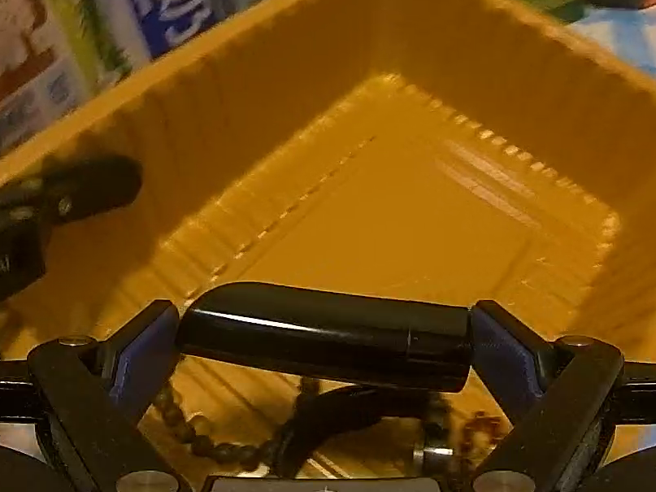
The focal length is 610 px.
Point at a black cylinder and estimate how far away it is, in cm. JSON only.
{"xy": [327, 335], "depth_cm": 12.9}
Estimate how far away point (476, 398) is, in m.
0.19
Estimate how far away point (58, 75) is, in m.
0.33
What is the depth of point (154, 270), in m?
0.24
